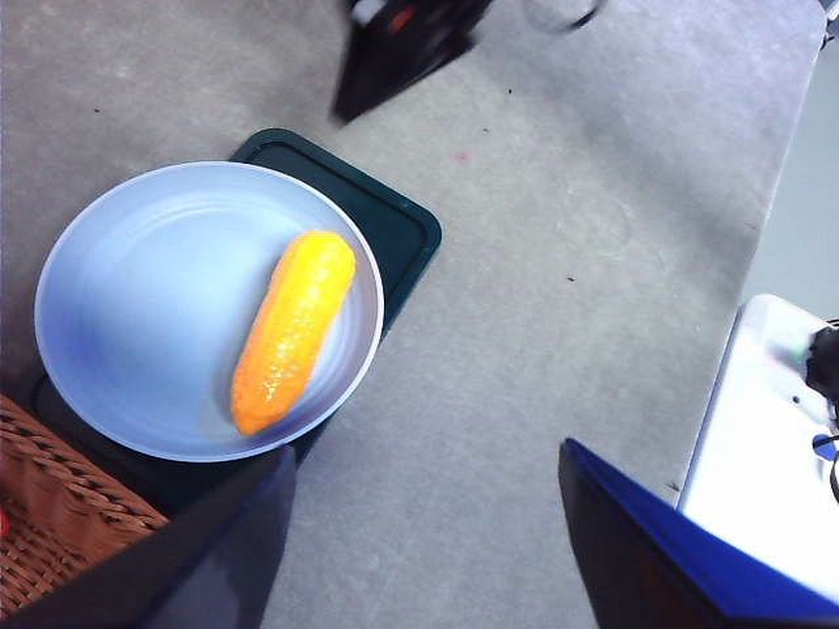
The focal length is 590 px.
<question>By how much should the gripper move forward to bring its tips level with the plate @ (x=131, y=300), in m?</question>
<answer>about 0.261 meters</answer>
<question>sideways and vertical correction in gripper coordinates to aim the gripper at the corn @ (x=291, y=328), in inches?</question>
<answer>3.3 inches to the left, then 2.5 inches down</answer>
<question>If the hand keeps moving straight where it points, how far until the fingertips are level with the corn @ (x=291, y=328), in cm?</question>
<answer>about 23.0 centimeters</answer>
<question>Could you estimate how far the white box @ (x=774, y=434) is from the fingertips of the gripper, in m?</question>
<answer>about 0.403 meters</answer>
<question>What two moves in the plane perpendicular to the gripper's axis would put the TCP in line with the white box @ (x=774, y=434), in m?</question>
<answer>0.249 meters to the right, then 0.162 meters down</answer>
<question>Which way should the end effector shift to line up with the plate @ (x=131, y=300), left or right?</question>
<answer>left</answer>
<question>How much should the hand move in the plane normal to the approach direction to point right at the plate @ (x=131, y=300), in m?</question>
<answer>0.194 meters to the left, then 0.056 meters down</answer>
